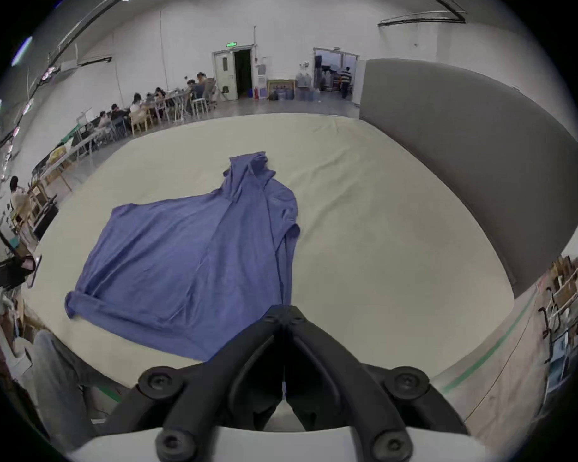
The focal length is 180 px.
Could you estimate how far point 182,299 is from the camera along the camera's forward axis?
0.246m

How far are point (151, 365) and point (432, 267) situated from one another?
0.549 metres

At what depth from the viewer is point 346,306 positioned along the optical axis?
0.258 metres

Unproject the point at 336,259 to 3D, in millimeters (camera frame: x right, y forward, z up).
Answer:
(86, 314, -52)

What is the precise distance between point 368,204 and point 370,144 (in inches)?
19.16

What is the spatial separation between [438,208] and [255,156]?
22.96 inches

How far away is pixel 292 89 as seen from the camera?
4.940 m

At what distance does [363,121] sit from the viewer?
1.090 m

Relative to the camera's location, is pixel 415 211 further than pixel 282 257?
Yes

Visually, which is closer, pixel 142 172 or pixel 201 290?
pixel 201 290

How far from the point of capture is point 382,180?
0.508 meters

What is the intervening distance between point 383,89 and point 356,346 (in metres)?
1.282

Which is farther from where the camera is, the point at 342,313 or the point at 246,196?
the point at 246,196

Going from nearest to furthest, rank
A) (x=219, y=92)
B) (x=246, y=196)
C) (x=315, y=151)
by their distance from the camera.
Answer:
(x=246, y=196)
(x=315, y=151)
(x=219, y=92)

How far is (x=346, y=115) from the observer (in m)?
3.832

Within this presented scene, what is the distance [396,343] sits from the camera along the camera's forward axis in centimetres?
21.0

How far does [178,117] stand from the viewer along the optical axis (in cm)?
378.1

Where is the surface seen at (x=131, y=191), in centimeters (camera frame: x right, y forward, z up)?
(-55.3, 46.2, 14.2)

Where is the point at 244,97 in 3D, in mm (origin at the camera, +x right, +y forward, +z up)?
(-1677, 5572, 5147)

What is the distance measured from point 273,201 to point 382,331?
1.087ft

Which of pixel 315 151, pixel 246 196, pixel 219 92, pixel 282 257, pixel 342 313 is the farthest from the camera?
pixel 219 92

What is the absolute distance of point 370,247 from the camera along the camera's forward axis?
334 mm

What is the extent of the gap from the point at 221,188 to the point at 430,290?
1.743 feet
